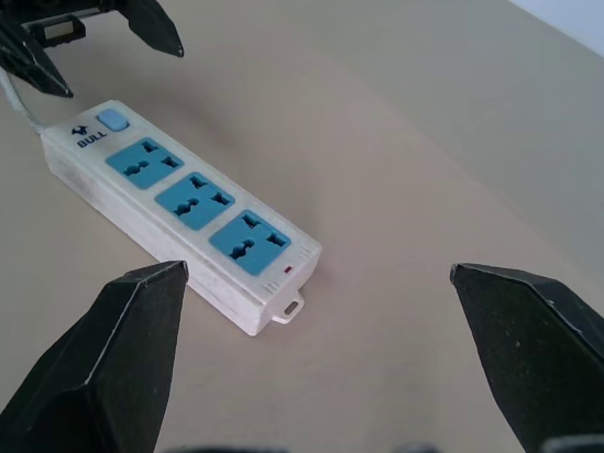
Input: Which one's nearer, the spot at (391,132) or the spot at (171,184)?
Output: the spot at (171,184)
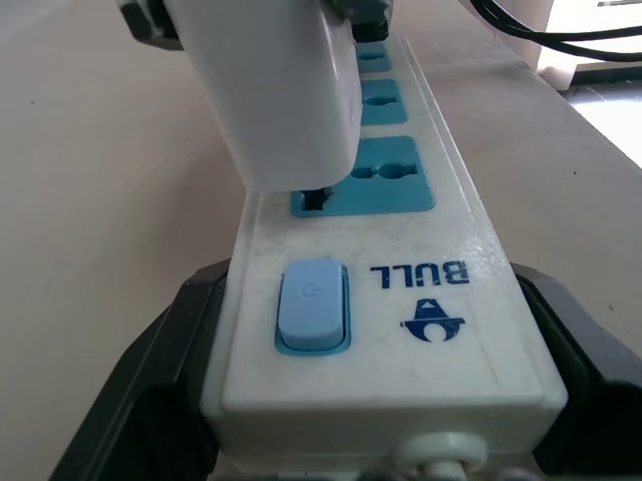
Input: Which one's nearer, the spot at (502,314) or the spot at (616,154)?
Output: the spot at (502,314)
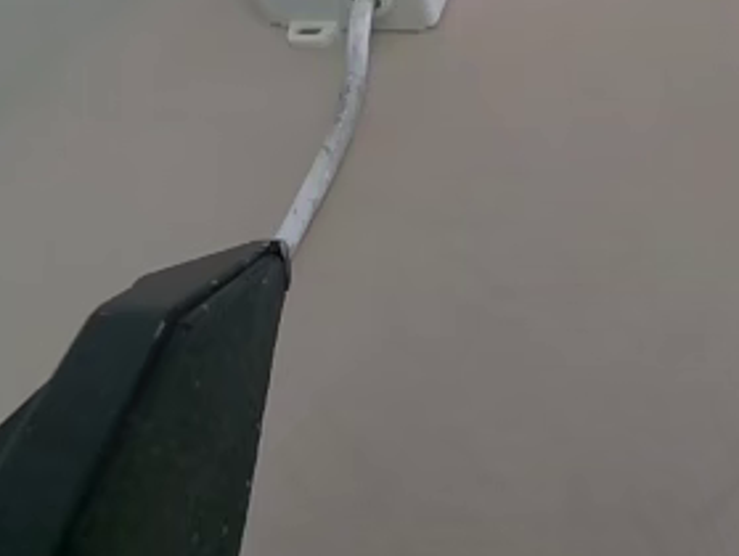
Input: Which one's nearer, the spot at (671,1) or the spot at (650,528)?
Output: the spot at (650,528)
